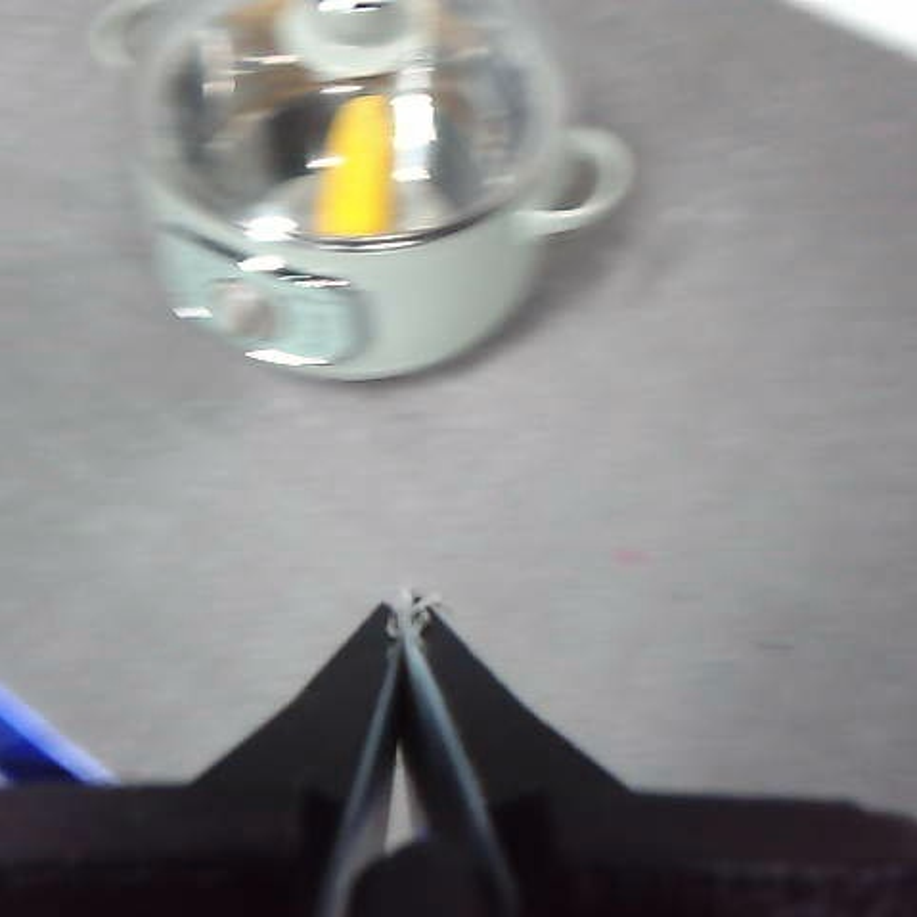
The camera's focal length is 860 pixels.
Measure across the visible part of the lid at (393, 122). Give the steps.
Real size ~ 22.1 cm
Opposite edges: (144, 122), (558, 122)
Apparent size = 558 - 144 = 414 px
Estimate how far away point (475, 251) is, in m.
0.446
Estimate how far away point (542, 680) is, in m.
0.461
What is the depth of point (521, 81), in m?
0.494
